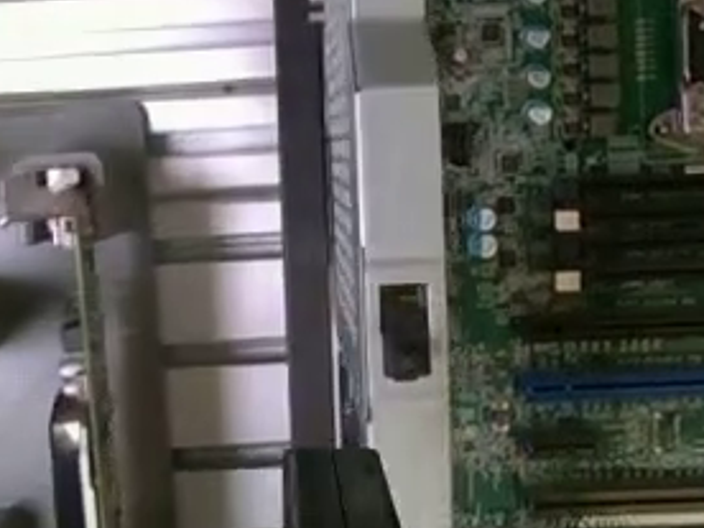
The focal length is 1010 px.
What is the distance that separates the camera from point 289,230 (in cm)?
35.9

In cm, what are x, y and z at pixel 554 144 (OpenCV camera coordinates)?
(7.1, -4.3, 35.8)

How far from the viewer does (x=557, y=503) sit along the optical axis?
37.3 centimetres

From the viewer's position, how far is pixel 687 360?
0.370 meters

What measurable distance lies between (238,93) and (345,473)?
0.814 feet

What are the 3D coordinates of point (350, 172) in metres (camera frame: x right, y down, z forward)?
(0.000, -0.020, 0.220)

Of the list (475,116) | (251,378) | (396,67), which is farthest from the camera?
(251,378)

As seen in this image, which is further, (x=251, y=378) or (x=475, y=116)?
(x=251, y=378)

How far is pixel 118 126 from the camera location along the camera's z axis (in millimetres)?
365

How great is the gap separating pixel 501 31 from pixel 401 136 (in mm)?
164

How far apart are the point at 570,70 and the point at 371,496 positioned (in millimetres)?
249

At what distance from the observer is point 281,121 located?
0.356m

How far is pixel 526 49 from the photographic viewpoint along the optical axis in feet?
1.159

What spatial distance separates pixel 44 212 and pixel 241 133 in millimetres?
97

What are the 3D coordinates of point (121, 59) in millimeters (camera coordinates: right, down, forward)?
(-87, -76, 366)

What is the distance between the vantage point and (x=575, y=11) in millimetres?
352

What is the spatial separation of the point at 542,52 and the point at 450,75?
33 millimetres

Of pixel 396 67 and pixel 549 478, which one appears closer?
pixel 396 67

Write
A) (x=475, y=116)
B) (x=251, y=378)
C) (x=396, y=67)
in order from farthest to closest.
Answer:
1. (x=251, y=378)
2. (x=475, y=116)
3. (x=396, y=67)

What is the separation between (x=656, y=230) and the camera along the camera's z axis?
36.2cm

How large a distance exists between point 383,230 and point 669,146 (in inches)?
7.48

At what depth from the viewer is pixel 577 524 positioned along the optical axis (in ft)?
1.231
